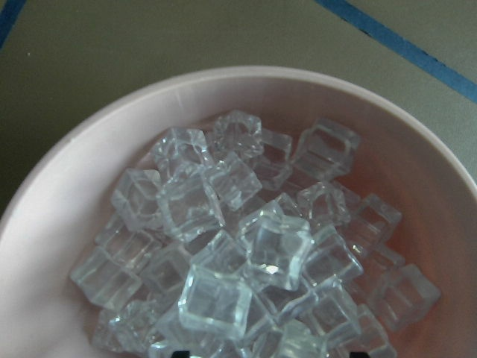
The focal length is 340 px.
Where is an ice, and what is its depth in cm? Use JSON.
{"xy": [133, 199], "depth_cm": 16.8}
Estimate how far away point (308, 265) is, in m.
0.16
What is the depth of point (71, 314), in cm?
17.1
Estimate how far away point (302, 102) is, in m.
0.14
